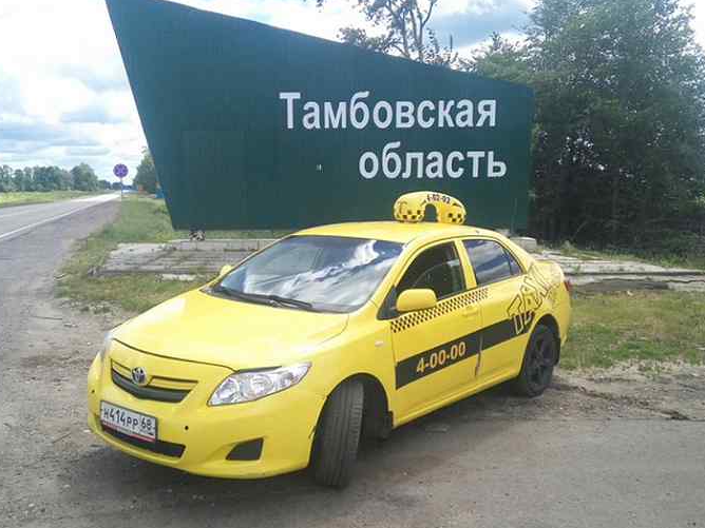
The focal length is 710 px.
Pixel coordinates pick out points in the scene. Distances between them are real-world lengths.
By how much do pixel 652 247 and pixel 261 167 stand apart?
48.2 ft

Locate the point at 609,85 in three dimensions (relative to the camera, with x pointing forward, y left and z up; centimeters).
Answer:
(2267, -814, 565)

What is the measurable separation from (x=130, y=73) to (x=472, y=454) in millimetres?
9669

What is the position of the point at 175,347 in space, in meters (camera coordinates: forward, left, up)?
(3.95, 0.99, -0.47)

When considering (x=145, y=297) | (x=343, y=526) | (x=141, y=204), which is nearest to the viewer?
(x=343, y=526)

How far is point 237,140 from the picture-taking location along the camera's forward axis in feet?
40.0

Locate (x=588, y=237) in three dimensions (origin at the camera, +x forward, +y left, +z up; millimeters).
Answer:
(24270, -8016, 896)

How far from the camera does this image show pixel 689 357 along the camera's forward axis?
7493 millimetres

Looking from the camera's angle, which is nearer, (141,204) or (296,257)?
(296,257)

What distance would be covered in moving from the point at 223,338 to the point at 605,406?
3.50 meters

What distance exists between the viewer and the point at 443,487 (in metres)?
4.21

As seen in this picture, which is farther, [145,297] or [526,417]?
[145,297]

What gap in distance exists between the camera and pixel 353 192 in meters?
12.4

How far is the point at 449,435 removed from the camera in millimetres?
5108

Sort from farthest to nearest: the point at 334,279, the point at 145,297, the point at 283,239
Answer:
the point at 145,297 > the point at 283,239 > the point at 334,279

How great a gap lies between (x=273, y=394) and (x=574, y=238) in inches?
886

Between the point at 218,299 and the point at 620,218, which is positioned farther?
the point at 620,218

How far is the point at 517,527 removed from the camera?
3.76 metres

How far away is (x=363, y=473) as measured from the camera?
4.36 metres

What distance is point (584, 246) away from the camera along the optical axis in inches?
936

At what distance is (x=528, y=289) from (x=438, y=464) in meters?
1.93

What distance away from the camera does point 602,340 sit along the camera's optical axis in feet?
26.4

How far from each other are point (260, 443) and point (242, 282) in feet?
5.73
